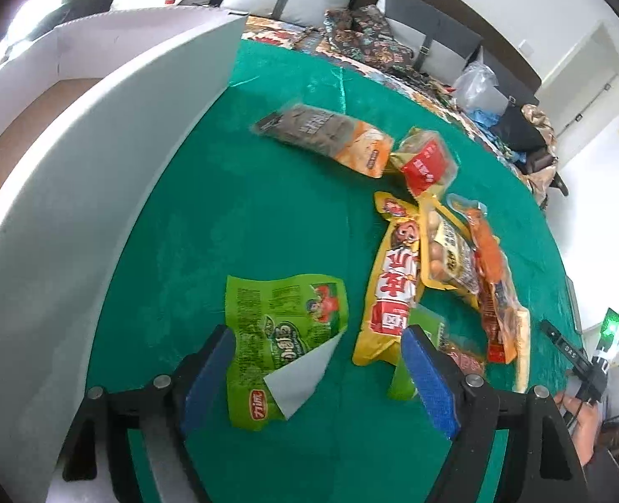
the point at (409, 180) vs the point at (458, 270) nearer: the point at (458, 270)
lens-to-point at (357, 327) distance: 170 millimeters
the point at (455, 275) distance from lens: 187 millimeters
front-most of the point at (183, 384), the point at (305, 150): the point at (183, 384)
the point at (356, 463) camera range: 121 millimeters
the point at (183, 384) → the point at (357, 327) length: 127 millimeters
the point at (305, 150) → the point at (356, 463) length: 265 millimeters
